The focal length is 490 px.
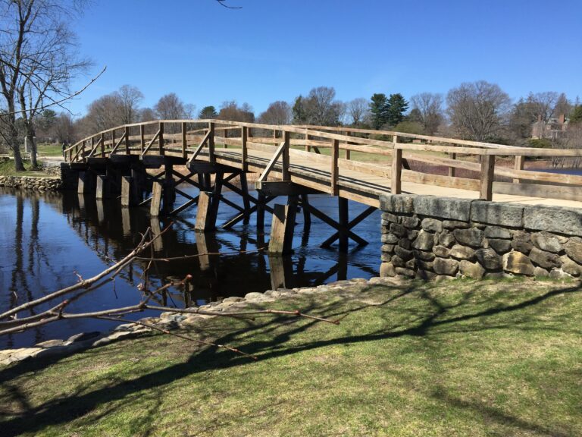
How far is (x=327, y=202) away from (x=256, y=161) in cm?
941

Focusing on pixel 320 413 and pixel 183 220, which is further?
pixel 183 220

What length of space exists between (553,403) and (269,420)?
1.75 meters

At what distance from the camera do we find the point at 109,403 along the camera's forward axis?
3529 millimetres

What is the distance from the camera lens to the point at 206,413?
10.6 ft

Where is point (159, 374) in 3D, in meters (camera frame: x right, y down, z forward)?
(-1.08, 1.28, 3.98)

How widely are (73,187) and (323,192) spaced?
2279cm

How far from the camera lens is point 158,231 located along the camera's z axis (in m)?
14.7

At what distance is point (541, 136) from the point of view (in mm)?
72312

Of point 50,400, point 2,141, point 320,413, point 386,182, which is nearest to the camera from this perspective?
point 320,413

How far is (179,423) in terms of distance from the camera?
10.3 ft

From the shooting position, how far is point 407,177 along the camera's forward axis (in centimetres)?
805

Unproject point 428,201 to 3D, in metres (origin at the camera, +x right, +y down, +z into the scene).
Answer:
(1.81, -0.22, 6.41)

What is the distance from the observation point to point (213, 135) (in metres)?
13.6

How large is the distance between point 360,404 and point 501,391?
0.93 meters

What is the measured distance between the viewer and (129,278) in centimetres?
949

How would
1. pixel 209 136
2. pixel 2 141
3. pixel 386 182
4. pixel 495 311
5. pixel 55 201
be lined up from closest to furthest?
pixel 495 311 → pixel 2 141 → pixel 386 182 → pixel 209 136 → pixel 55 201

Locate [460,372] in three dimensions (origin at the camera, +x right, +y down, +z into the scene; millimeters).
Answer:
(1219, 1104, 3498)

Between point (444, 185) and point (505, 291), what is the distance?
104 inches

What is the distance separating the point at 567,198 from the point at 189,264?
282 inches

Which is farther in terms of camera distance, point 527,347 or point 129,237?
point 129,237

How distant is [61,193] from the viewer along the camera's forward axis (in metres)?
26.7

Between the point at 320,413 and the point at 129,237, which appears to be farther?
the point at 129,237
